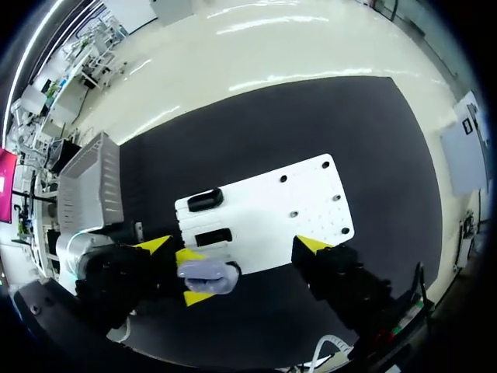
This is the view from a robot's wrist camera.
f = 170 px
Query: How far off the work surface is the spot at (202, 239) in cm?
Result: 2.7
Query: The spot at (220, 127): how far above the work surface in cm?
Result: 0.0
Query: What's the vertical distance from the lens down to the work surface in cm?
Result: 27.4
